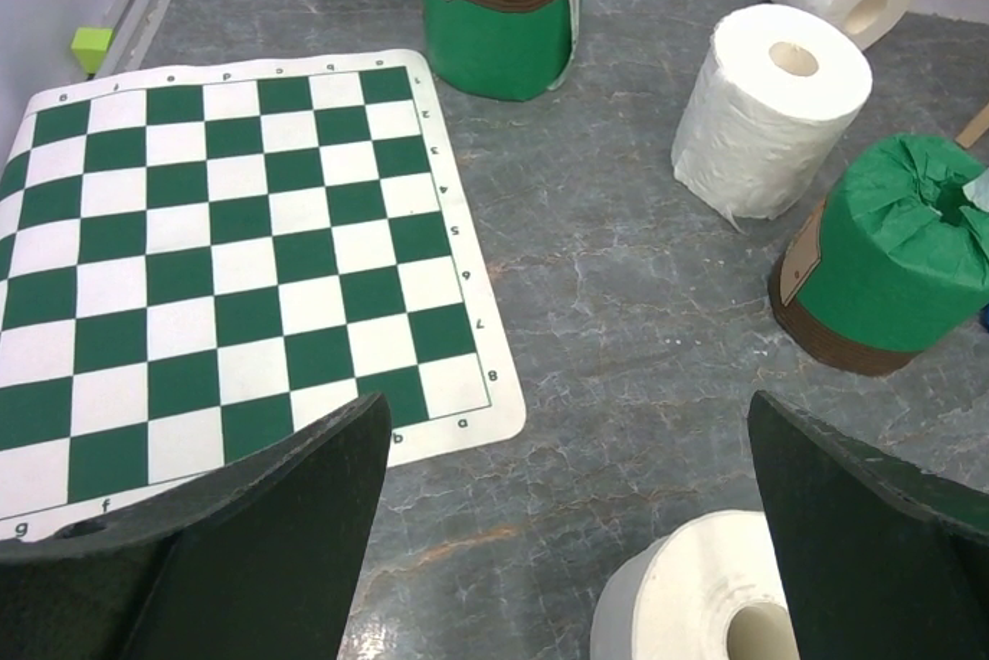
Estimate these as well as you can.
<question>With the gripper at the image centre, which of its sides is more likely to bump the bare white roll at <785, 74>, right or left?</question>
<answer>right</answer>
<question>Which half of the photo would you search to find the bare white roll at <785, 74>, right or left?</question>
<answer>right</answer>
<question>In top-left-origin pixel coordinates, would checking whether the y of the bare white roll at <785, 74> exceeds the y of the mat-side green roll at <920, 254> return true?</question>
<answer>no</answer>
